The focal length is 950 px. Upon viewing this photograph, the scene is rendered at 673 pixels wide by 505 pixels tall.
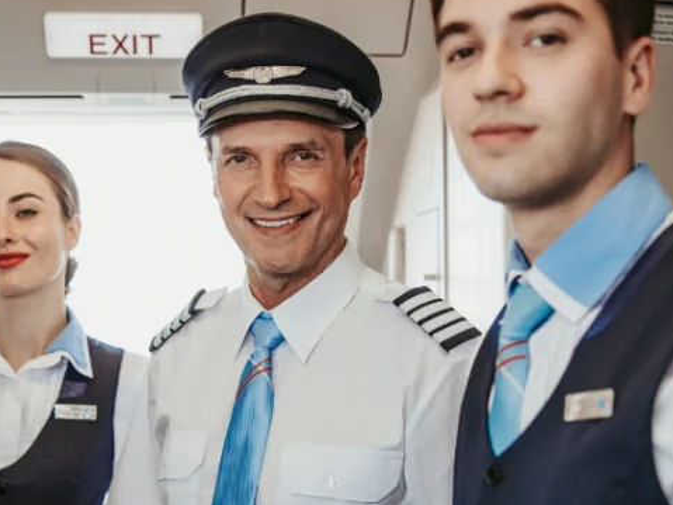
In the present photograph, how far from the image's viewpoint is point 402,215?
3171 mm

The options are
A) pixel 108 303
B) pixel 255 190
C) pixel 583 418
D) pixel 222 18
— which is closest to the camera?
pixel 583 418

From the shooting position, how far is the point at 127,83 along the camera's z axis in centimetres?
286

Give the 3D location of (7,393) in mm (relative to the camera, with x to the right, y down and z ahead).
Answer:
(-721, 308, 2045)

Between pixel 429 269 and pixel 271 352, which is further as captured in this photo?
pixel 429 269

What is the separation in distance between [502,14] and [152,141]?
2324 millimetres

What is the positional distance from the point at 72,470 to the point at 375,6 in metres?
1.61

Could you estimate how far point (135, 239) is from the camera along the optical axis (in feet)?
11.1

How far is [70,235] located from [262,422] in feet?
2.79

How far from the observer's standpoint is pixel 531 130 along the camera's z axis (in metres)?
1.10

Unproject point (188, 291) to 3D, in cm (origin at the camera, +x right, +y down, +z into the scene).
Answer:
(-54, 14, 345)

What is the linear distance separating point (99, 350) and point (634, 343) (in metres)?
1.42

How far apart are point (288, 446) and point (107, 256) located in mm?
1987

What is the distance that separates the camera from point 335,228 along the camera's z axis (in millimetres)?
1715

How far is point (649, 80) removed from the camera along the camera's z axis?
117 centimetres

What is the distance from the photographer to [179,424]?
1.71 metres

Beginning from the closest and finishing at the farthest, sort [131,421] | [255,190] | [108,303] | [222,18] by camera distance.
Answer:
[255,190] → [131,421] → [222,18] → [108,303]

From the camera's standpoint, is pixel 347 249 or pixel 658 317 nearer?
pixel 658 317

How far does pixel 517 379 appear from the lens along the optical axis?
119 centimetres

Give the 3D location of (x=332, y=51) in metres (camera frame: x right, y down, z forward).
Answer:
(-0.01, -0.36, 1.72)

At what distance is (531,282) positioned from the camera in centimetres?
117

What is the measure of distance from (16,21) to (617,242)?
6.95 feet

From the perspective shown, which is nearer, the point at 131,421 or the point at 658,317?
the point at 658,317
